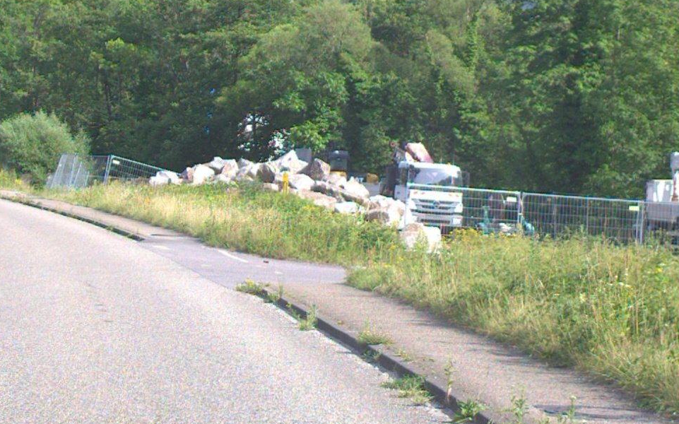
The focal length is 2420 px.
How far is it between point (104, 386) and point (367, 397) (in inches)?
78.8

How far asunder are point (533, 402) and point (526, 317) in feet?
19.9

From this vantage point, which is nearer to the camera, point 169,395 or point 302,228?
point 169,395

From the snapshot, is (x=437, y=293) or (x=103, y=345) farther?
(x=437, y=293)

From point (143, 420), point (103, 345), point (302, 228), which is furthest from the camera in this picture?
point (302, 228)

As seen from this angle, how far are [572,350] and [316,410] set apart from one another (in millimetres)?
4002

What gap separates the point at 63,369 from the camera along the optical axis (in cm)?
1925

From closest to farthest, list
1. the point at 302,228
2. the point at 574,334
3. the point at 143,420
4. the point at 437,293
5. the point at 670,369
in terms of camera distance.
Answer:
1. the point at 143,420
2. the point at 670,369
3. the point at 574,334
4. the point at 437,293
5. the point at 302,228

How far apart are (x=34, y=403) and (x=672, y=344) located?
4.80 metres

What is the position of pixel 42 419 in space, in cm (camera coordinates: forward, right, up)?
(1539, -189, -132)

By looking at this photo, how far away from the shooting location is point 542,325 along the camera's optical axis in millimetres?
21128

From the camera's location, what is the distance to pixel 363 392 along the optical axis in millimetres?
17790

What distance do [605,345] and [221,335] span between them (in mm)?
5470

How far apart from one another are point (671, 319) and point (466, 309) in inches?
254

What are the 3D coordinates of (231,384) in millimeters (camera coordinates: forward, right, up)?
(18322, -817, -1301)

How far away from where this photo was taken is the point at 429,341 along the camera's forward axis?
22.1 meters

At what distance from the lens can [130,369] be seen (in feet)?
63.5

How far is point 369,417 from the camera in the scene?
16.0 m

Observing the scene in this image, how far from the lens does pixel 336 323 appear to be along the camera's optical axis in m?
25.2

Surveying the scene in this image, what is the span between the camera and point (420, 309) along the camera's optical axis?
27.2m

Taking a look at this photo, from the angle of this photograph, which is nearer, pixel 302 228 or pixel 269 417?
pixel 269 417

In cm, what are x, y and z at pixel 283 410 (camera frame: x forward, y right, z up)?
(1642, -38, -133)

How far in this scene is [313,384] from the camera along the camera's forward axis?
18437 mm
